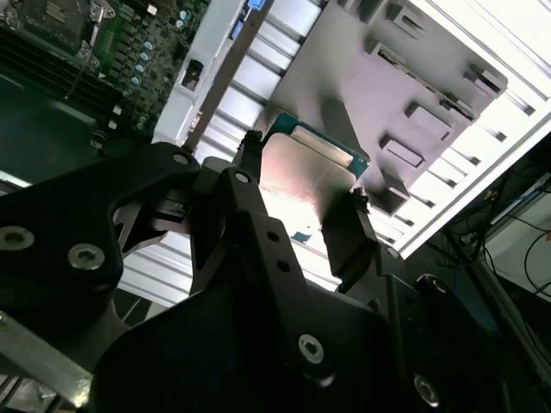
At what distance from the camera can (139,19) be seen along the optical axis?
0.339 m

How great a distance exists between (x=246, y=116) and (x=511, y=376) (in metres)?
0.375

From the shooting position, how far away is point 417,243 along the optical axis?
519 mm

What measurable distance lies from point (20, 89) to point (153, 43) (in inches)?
6.26

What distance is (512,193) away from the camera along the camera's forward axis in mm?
1322

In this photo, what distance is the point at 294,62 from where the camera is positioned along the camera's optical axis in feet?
1.222

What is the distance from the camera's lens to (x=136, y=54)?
0.357 meters

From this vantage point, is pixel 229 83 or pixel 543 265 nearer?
pixel 229 83

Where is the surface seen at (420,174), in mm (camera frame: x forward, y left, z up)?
(444, -191, 40)

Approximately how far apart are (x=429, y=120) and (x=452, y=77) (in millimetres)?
51

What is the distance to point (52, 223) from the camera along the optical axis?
6.7cm

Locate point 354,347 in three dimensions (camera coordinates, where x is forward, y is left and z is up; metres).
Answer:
(0.074, -0.018, -0.031)

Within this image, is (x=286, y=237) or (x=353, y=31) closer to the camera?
(x=286, y=237)

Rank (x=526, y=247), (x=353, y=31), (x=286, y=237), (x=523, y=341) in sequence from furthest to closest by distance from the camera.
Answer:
1. (x=526, y=247)
2. (x=523, y=341)
3. (x=353, y=31)
4. (x=286, y=237)

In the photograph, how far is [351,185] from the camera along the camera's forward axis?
0.478 feet

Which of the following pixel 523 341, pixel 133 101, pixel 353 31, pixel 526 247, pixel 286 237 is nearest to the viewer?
pixel 286 237

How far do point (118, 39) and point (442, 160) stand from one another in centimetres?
40.5

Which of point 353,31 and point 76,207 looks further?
point 353,31

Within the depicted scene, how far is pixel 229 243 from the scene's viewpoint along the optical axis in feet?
0.301

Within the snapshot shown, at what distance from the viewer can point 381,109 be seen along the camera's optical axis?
398 millimetres

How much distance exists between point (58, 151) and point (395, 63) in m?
0.350

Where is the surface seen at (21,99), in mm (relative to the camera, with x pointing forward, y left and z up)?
(357, 267, 112)

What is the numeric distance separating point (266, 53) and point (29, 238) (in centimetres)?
35.8
